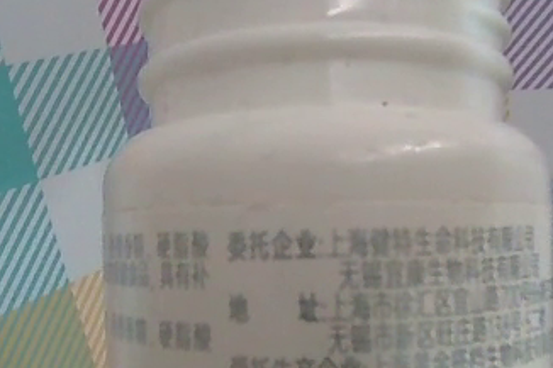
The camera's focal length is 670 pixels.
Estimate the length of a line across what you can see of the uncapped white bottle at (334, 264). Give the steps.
Actual span ≈ 4.1 cm
Opposite edges: (105, 268), (551, 261)
Apparent span = √((551 - 105)² + (268 - 261)²) = 446 px
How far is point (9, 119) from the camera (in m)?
0.495
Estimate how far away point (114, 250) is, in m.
0.061
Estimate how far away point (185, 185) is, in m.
0.054
